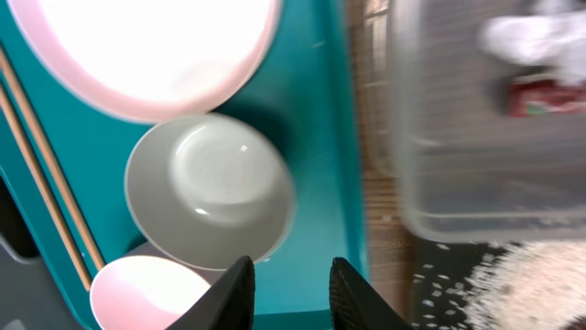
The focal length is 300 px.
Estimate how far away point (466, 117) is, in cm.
21.3
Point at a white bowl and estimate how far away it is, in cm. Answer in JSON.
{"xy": [208, 183], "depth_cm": 24.9}
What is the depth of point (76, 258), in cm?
29.0
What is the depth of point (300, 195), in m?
0.250
